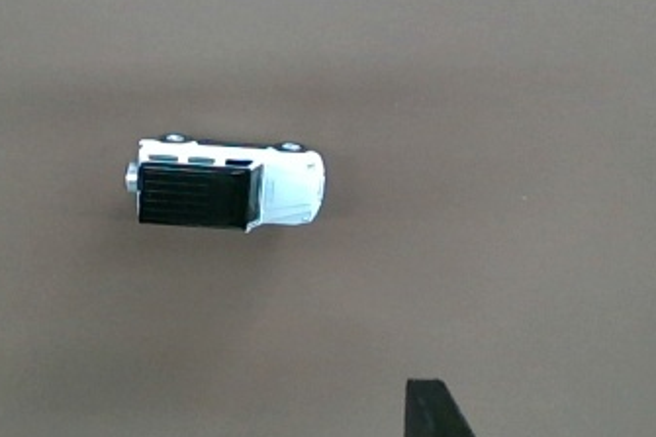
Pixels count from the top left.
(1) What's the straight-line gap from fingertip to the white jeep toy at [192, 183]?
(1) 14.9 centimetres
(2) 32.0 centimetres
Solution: 2
